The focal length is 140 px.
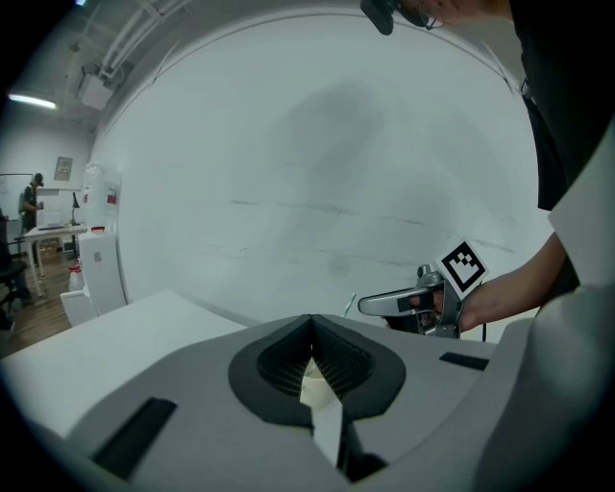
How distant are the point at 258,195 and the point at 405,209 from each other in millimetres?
384

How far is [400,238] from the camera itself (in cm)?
32.8

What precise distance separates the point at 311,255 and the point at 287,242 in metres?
0.070

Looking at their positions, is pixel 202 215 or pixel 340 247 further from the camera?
pixel 202 215

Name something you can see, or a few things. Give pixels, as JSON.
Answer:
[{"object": "cup", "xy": [312, 388]}]

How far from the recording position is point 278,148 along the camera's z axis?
0.347 meters

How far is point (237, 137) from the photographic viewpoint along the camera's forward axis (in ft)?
1.177

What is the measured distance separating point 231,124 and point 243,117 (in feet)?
0.157

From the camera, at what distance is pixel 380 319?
353mm

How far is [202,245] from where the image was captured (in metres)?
0.416

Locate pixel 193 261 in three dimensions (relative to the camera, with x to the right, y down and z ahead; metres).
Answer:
(-0.402, 0.056, 0.430)

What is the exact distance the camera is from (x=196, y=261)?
0.428 metres

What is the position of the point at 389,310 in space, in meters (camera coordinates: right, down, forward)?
(0.117, 0.094, 0.184)

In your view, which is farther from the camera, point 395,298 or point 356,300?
point 356,300

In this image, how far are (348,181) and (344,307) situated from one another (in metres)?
0.330

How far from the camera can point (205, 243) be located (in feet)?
1.356

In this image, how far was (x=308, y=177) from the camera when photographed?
0.345 m

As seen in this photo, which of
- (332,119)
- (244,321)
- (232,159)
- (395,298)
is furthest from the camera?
(244,321)
